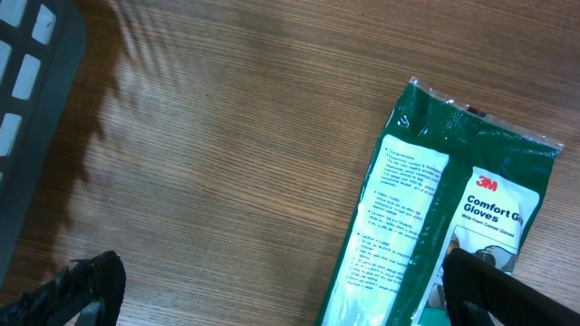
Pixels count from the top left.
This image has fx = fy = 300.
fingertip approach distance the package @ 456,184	12.1 cm
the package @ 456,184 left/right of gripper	Right
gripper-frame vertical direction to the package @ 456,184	Down
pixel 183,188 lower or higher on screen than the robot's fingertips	Higher
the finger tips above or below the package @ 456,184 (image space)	Below
